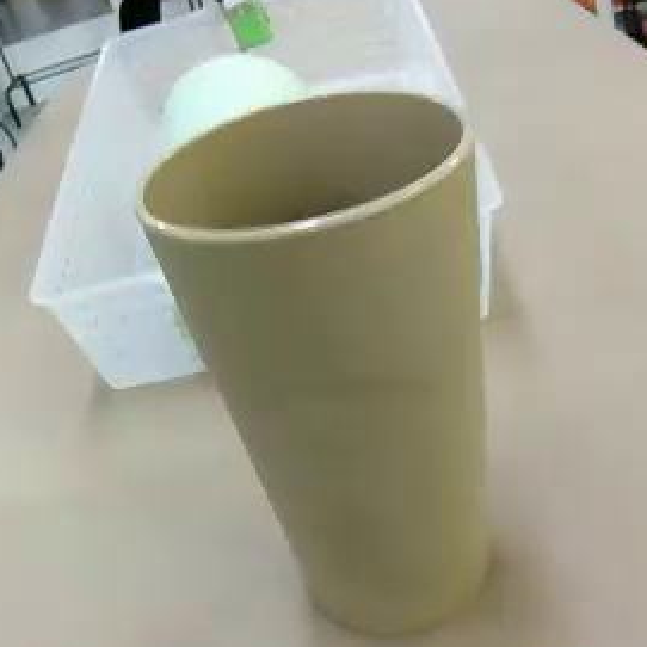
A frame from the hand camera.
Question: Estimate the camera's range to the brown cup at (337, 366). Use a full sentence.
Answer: The brown cup at (337, 366) is at a depth of 19.9 centimetres.

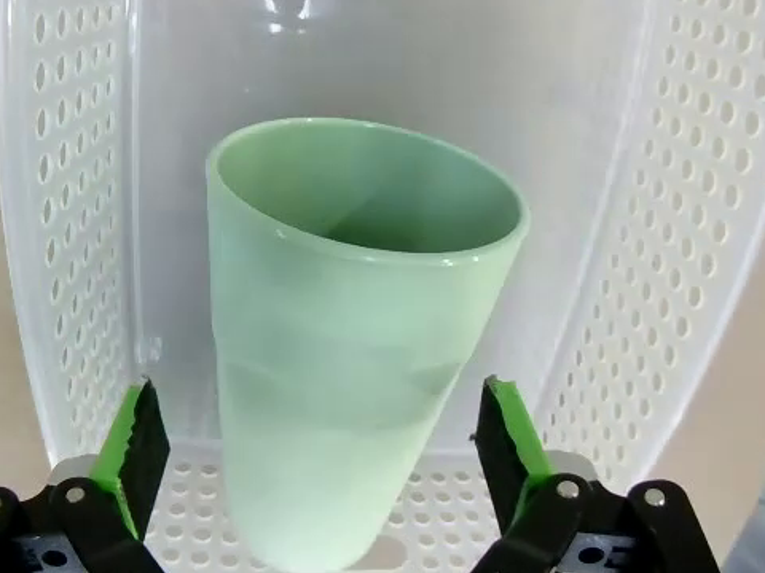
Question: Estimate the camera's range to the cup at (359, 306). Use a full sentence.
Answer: The cup at (359, 306) is at a depth of 12.7 centimetres.

